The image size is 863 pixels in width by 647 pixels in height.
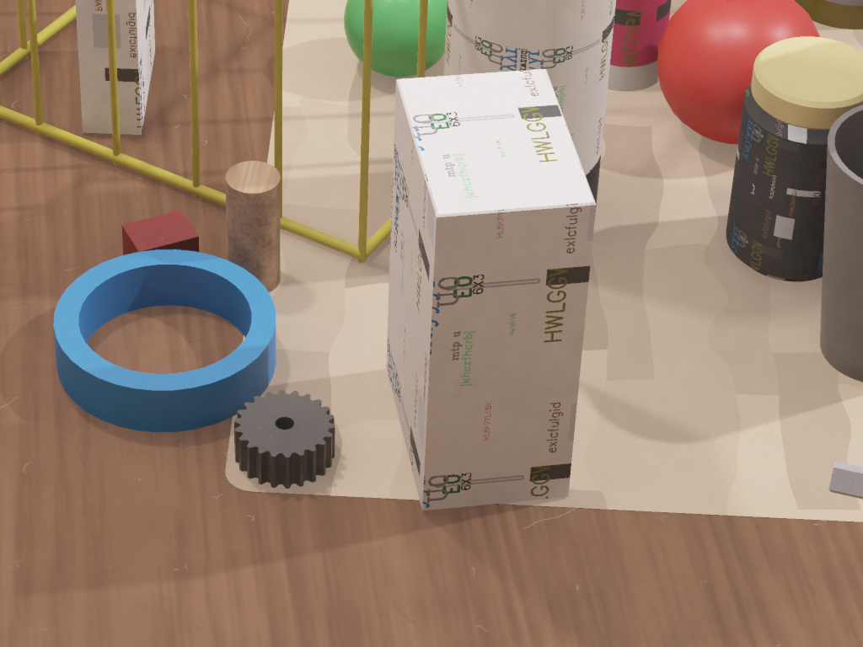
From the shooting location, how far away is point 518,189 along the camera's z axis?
1.04 metres

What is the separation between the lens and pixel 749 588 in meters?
1.10

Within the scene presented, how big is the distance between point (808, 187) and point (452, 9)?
180 millimetres

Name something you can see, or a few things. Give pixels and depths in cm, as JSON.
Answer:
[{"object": "gear", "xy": [284, 439], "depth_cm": 113.2}]

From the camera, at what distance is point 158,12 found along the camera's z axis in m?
1.41

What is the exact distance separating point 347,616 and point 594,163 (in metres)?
0.28

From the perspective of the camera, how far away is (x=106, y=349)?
1201 mm

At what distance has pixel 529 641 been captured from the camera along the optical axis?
1072mm

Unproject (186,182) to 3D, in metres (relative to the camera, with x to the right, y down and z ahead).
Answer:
(-0.118, -0.068, 1.288)

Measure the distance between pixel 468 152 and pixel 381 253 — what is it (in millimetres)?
208

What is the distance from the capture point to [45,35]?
54.39 inches

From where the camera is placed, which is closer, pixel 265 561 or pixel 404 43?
pixel 265 561

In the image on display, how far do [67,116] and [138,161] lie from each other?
0.197 ft

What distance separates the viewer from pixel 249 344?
1169 millimetres

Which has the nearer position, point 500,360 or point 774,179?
point 500,360

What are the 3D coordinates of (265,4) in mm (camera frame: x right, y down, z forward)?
(-88, -169, 1422)

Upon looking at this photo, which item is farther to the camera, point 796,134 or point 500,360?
point 796,134

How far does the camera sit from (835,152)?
3.758ft
